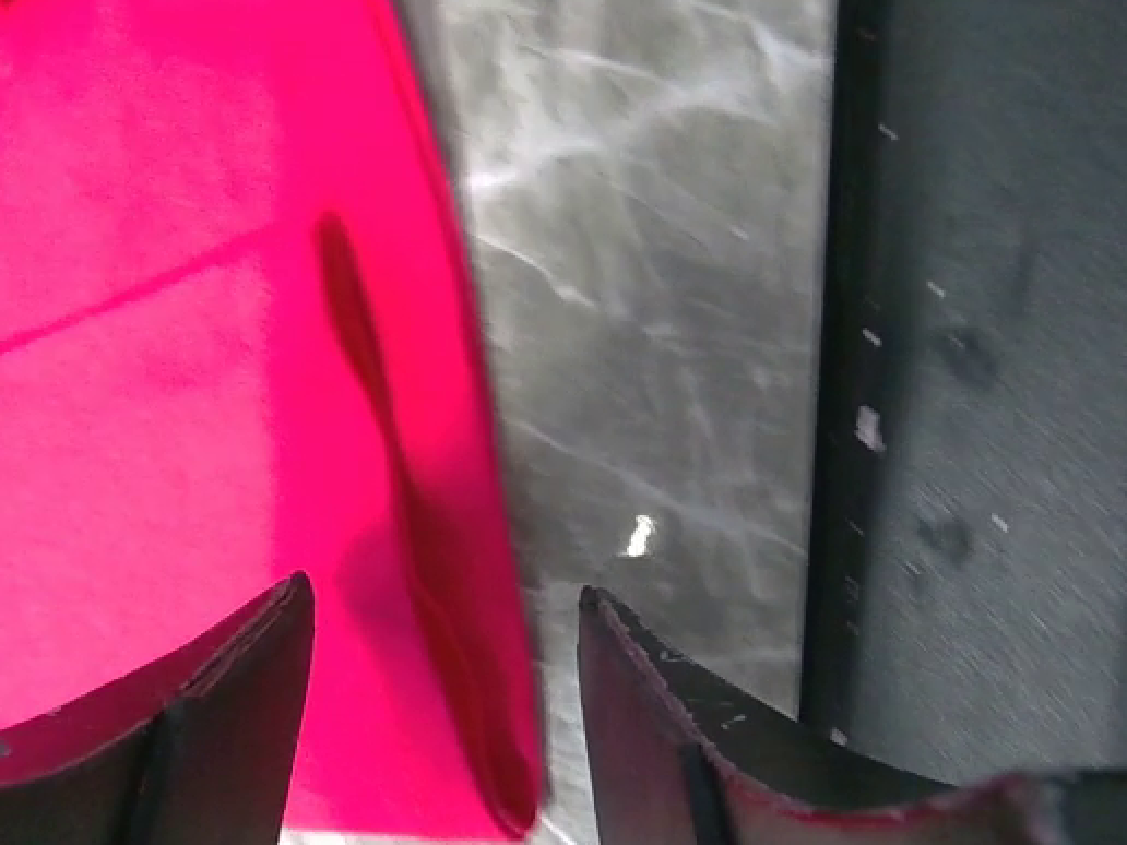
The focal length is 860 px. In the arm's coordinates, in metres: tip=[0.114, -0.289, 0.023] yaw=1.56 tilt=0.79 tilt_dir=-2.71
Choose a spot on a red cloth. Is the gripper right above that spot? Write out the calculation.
Red cloth: at (134, 341)
Where the gripper would land: (473, 584)
Offset right in the picture ~ -0.079 m
Offset up in the picture ~ 0.044 m
Picture right, in the arm's axes = (cos(yaw), sin(yaw)) = (cos(1.56), sin(1.56)) = (0.011, 1.000)
Picture up, in the arm's axes = (-sin(yaw), cos(yaw)) = (-1.000, 0.011)
Move = offset right * picture right + offset up * picture up = -0.079 * (0.011, 1.000) + 0.044 * (-1.000, 0.011) = (-0.045, -0.079) m
Goal = tip + move = (0.114, -0.289) + (-0.045, -0.079) = (0.069, -0.368) m
Distance to move = sqrt((-0.045)**2 + (-0.079)**2) = 0.091 m
Lined up (within 0.02 m)? 0.091 >= 0.02, so no
